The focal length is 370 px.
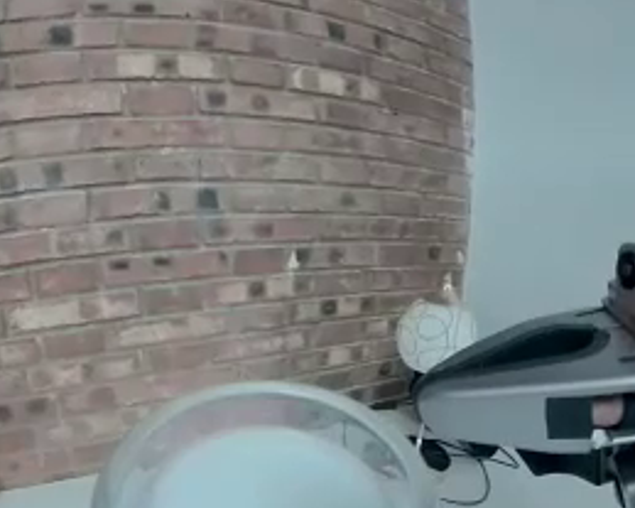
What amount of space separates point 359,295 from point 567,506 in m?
0.626

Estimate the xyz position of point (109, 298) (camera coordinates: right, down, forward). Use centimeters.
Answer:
(-35.7, 6.0, 57.9)

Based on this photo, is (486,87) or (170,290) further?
(486,87)

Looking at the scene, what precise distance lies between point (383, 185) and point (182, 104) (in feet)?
1.479

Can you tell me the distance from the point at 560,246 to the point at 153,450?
38.02 inches

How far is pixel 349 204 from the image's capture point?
0.821m

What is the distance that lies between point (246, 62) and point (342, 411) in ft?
2.417

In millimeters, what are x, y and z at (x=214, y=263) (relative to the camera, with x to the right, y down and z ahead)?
(-188, 13, 677)

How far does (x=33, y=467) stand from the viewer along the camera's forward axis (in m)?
0.493

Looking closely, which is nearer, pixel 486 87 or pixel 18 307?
pixel 18 307

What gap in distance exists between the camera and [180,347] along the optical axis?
64.8cm

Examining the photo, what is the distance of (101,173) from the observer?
1.860 ft

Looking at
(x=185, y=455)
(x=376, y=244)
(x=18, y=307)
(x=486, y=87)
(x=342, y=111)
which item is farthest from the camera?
(x=486, y=87)

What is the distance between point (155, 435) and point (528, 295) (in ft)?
3.256

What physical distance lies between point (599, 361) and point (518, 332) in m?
0.057

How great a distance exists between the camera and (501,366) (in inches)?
5.91

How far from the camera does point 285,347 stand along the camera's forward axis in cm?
76.7

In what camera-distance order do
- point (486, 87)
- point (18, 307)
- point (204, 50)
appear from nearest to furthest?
point (18, 307)
point (204, 50)
point (486, 87)

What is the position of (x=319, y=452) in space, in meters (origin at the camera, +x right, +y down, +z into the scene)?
(0.001, 0.038, 0.064)

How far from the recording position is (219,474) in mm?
56

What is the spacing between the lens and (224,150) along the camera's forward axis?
675mm

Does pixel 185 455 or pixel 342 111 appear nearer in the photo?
pixel 185 455

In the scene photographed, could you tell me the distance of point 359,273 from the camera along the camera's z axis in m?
0.850
